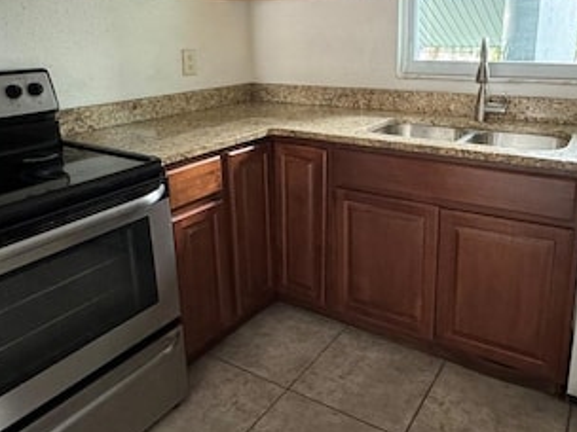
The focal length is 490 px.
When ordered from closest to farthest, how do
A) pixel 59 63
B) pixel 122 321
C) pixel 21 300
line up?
pixel 21 300
pixel 122 321
pixel 59 63

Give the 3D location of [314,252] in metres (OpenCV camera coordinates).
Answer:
(0.12, 0.15, 2.16)

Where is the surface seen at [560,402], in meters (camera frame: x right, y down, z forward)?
(0.97, 0.65, 1.75)

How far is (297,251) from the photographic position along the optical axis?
2.22 meters

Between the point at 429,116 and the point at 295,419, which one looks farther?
the point at 429,116

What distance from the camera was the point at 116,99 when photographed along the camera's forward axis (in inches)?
82.9

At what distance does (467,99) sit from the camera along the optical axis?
2.07 metres

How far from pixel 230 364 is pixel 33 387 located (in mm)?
815

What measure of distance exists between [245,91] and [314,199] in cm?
96

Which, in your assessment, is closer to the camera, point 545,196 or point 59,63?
point 545,196

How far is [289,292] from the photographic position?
2339mm

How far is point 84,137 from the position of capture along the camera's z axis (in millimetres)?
1977

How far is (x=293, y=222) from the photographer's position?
7.10ft

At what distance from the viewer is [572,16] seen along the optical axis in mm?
1793

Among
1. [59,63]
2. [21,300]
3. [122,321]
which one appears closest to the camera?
[21,300]

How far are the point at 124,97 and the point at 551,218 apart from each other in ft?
5.77

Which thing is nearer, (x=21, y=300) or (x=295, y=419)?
(x=21, y=300)

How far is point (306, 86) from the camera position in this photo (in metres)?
2.52

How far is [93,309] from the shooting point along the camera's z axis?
149 cm

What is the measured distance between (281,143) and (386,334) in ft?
3.04

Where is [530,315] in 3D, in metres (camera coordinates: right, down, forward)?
(0.85, 0.34, 1.69)

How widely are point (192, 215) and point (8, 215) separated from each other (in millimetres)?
680

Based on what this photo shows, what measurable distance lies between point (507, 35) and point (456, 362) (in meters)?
1.39
